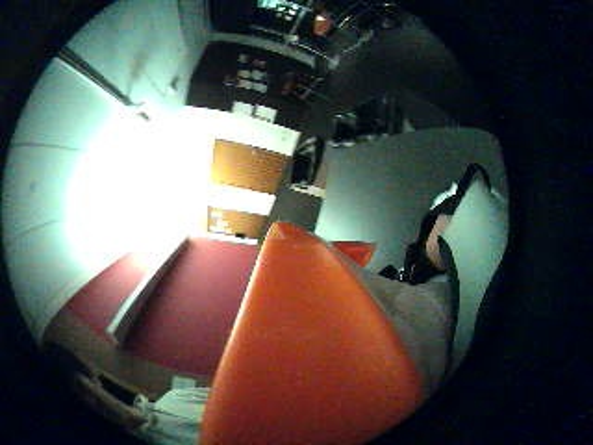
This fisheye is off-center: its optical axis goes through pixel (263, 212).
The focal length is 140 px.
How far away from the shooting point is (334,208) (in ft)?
2.246

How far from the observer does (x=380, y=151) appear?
42.0 cm

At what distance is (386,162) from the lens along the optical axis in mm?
399

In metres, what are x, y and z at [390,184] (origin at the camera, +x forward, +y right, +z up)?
(0.384, 0.436, 0.098)

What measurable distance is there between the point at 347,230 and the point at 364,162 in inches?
12.03

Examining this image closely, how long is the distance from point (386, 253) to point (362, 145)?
455 mm

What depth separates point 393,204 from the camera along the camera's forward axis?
0.366 m

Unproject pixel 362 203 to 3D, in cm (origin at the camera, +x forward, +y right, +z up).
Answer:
(50.8, 40.0, 4.0)

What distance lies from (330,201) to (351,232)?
0.229 meters

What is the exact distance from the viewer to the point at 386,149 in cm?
39.4

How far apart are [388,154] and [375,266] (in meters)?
0.401

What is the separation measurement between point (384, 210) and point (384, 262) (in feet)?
0.580

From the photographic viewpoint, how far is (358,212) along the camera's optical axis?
52.2cm

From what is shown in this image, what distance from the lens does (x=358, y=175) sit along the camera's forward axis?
540 millimetres

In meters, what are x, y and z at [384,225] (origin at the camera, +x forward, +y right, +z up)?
(0.395, 0.413, -0.043)

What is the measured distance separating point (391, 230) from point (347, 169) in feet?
1.192

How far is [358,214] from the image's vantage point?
20.50 inches

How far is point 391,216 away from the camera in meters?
0.370
